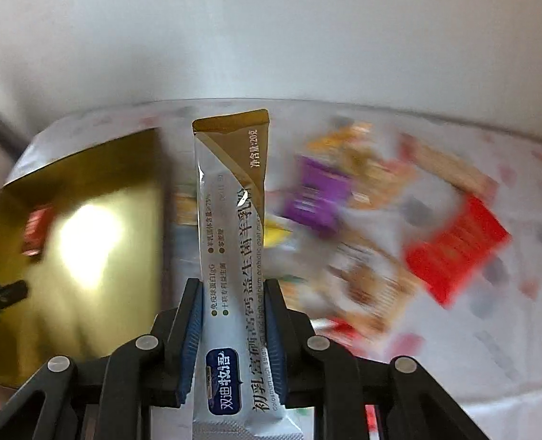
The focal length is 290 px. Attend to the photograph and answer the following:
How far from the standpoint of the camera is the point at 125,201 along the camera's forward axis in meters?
0.306

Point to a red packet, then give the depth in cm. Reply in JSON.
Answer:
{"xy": [457, 248], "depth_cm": 22.3}

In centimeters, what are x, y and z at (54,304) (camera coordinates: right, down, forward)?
(-22.6, 9.6, 23.8)

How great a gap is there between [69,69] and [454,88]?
0.618 m

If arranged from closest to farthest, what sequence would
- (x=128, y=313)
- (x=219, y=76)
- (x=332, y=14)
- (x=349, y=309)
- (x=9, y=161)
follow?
(x=349, y=309), (x=128, y=313), (x=332, y=14), (x=219, y=76), (x=9, y=161)

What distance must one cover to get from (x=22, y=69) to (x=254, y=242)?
0.622m

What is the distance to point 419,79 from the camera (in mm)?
317

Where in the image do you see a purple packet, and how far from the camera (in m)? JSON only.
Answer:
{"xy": [317, 200], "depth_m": 0.248}

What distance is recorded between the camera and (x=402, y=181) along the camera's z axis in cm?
26.1

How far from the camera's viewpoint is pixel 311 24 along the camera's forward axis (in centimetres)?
28.9

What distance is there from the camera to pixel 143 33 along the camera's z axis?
12.54 inches

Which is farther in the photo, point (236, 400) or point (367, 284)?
point (367, 284)

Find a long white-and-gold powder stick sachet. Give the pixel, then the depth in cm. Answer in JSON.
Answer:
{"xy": [233, 219], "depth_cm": 13.0}

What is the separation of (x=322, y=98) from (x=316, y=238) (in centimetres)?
22.3

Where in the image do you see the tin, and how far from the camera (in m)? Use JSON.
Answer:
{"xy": [0, 257], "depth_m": 0.265}

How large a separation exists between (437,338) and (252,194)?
0.194 metres

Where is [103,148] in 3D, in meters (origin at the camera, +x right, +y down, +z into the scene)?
(-0.198, -0.084, 0.297)

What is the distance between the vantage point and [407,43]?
0.281 m

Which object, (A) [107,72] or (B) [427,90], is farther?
(A) [107,72]

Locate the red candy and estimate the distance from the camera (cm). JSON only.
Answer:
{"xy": [38, 231], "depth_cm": 28.4}

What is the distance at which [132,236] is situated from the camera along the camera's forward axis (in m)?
0.279

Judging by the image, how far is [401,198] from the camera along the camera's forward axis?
273 mm
